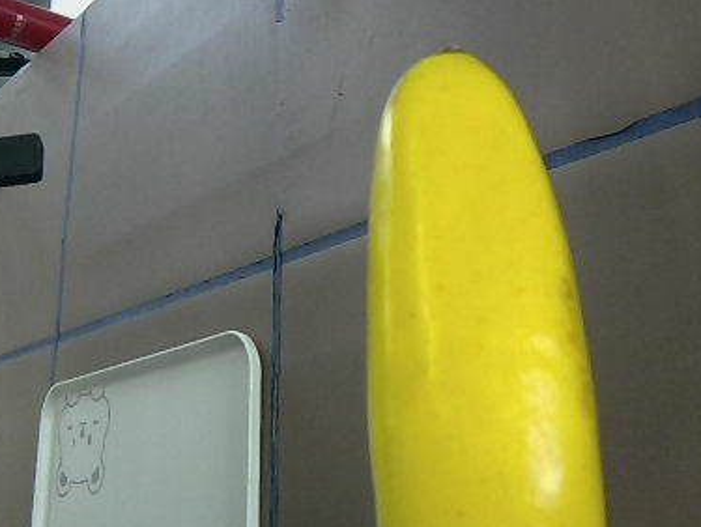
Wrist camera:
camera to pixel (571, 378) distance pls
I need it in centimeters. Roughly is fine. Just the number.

13

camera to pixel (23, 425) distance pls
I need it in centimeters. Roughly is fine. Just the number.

100

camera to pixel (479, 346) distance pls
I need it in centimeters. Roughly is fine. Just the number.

13

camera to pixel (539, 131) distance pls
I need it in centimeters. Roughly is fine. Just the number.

49

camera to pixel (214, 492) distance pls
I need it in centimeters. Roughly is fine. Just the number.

68

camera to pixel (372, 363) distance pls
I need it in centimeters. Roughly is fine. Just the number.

14

